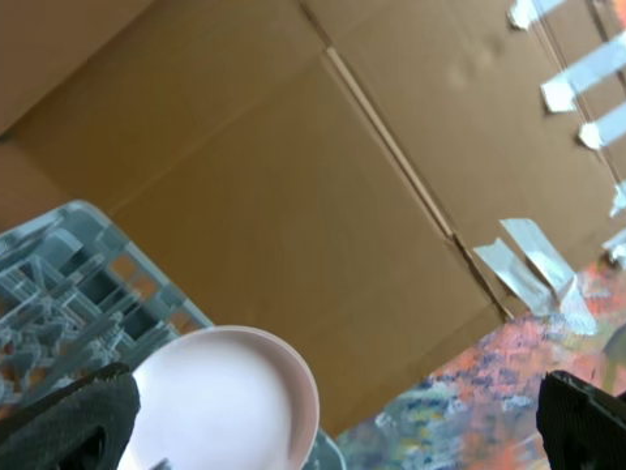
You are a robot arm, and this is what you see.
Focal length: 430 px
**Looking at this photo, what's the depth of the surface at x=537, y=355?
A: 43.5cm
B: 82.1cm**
B

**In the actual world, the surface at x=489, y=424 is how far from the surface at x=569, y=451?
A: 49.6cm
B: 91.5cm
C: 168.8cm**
B

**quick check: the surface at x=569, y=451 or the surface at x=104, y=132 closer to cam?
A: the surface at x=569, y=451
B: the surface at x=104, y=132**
A

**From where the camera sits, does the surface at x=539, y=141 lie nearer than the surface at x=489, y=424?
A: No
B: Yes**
B

